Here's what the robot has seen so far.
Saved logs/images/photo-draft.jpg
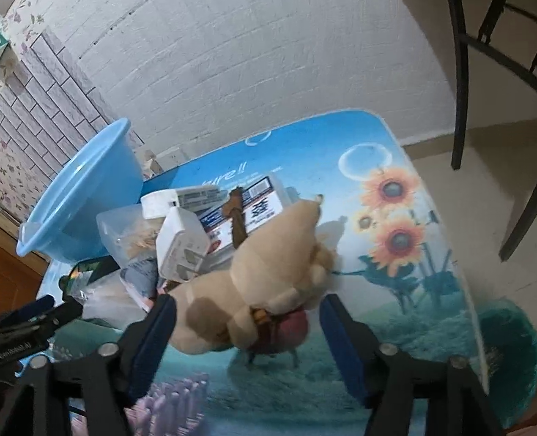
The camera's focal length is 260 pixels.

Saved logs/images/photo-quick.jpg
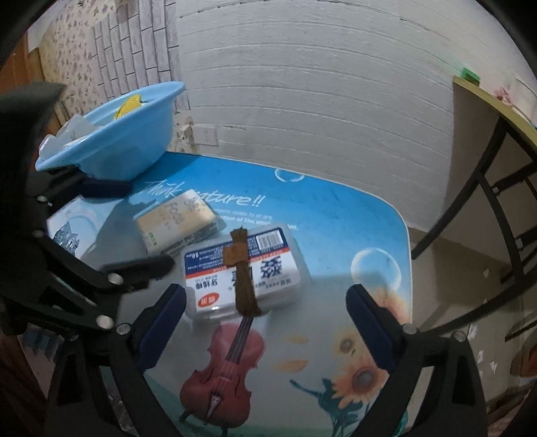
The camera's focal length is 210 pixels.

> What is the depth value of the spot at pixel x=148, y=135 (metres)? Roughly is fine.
0.19 m.
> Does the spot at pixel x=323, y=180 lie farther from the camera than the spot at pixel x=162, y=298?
Yes.
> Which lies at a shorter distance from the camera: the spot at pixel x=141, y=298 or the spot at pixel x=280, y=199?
The spot at pixel x=141, y=298.
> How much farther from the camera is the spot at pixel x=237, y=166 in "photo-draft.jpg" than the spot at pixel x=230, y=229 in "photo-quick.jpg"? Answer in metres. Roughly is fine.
0.10 m.
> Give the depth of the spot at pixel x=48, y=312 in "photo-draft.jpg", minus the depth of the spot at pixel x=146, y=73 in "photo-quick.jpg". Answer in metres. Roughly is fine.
-0.41 m.
